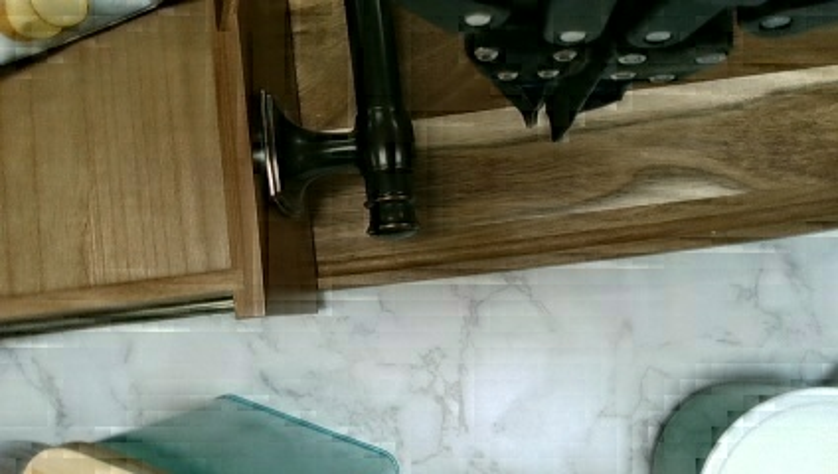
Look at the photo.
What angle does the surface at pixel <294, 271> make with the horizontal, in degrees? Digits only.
89
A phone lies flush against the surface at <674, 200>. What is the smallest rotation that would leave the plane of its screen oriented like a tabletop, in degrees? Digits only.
2
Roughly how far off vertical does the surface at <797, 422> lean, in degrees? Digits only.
84
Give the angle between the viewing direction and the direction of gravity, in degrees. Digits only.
7
